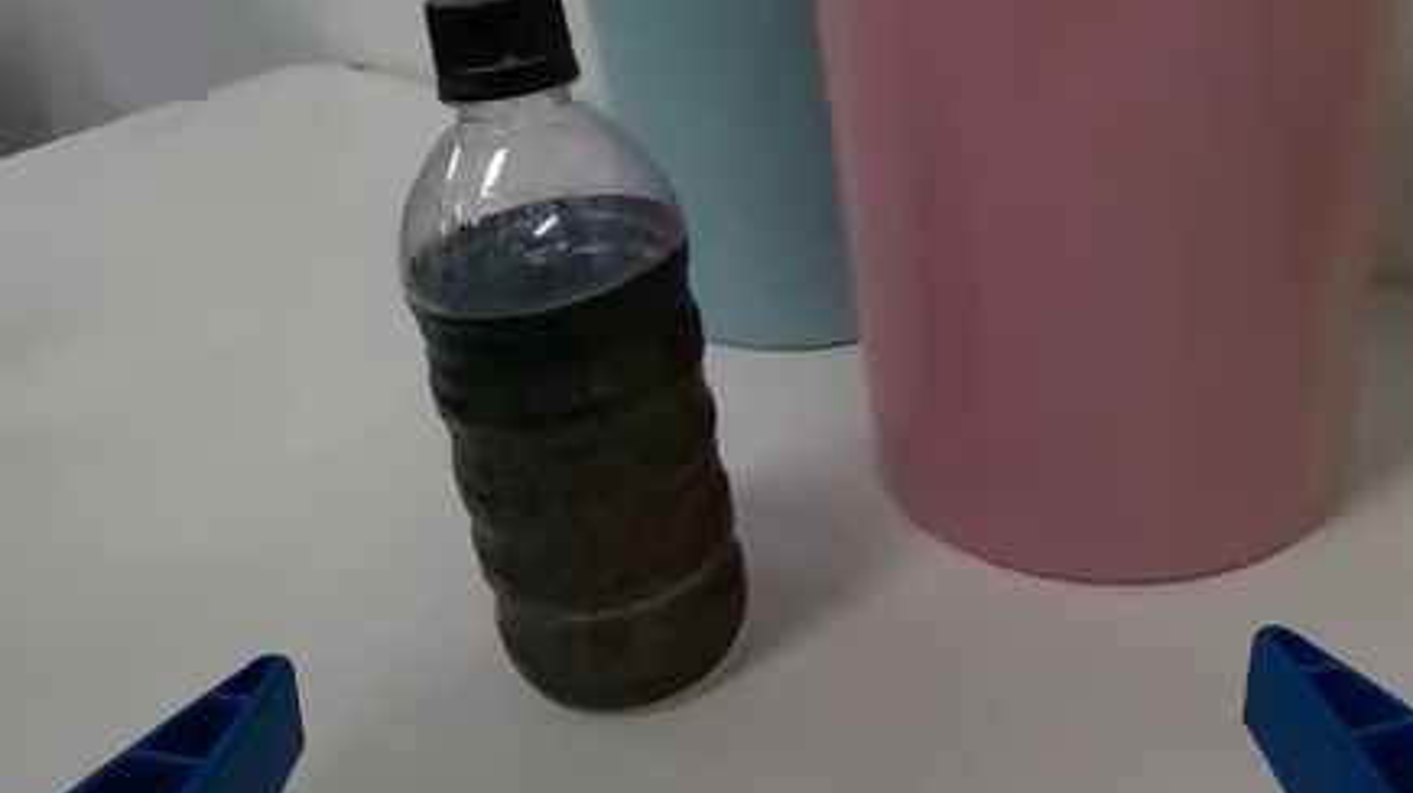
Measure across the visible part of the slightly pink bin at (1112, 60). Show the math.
Physical size ≈ 13.8 cm
Opposite edges: (842, 166), (1387, 101)
Size in pixels = sqrt((1387 - 842)^2 + (166 - 101)^2) = 549 px
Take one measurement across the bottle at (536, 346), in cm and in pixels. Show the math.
Physical size ≈ 6.4 cm
Opposite edges: (430, 365), (699, 318)
Size in pixels = sqrt((699 - 430)^2 + (365 - 318)^2) = 273 px
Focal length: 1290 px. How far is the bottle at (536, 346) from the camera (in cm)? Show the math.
Distance = focal length * physical size / size in pixels = 1290 * 6.4 / 273 = 30.2 cm
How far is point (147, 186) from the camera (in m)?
0.800
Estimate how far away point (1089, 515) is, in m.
0.344
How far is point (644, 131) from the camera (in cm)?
48.2
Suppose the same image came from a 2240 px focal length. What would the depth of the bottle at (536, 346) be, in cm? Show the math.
Distance = focal length * physical size / size in pixels = 2240 * 6.4 / 273 = 52.5 cm
